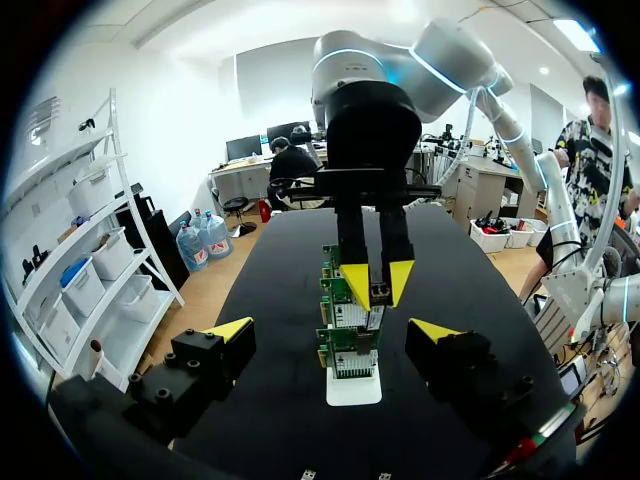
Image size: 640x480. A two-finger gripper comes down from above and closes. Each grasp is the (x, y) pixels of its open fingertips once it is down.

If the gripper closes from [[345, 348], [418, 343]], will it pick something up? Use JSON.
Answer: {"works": false, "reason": "misses"}

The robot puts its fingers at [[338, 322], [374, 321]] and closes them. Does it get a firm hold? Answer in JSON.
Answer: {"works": false, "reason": "finger_hits_object"}

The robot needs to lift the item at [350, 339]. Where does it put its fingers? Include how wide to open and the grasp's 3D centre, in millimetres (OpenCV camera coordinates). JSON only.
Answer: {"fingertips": [[308, 322], [404, 320]], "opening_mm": 90, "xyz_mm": [25, 71, 182]}

